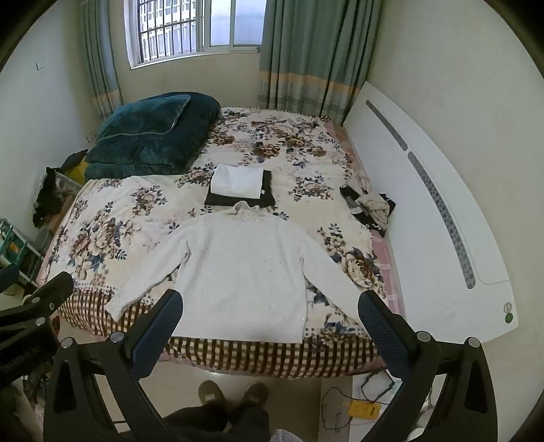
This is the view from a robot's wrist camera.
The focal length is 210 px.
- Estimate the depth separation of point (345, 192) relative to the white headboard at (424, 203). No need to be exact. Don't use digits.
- twenty-seven centimetres
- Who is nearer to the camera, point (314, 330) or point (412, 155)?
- point (314, 330)
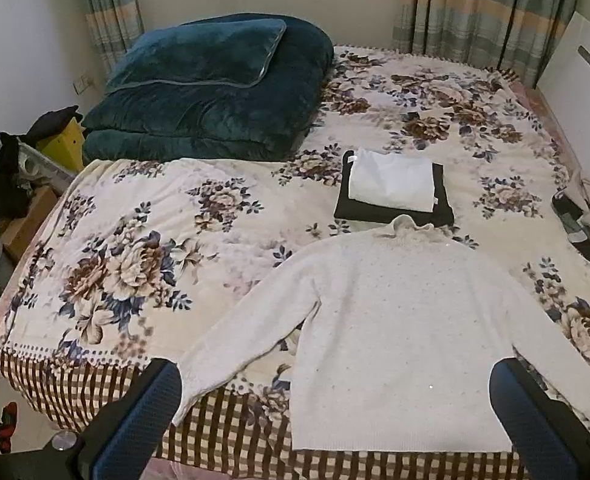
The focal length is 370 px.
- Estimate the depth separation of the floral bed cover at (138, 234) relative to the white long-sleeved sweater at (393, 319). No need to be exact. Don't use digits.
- twenty-one centimetres
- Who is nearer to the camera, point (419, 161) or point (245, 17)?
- point (419, 161)
